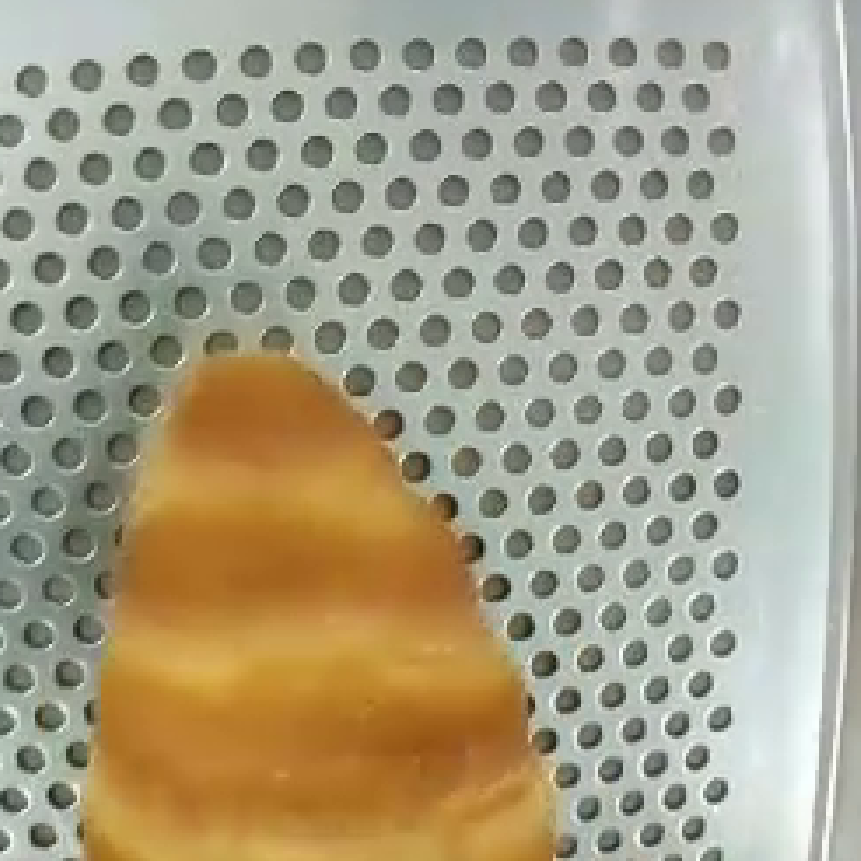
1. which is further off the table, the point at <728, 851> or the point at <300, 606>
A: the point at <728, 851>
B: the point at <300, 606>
B: the point at <300, 606>
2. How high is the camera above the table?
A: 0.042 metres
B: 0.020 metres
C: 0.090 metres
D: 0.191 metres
D: 0.191 metres
